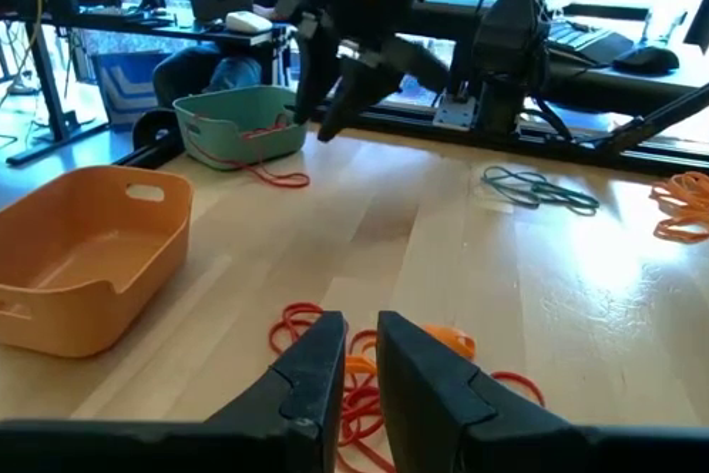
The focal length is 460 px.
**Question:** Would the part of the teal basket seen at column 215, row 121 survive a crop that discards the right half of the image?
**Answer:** yes

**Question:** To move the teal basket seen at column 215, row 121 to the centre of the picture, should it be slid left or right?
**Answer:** right

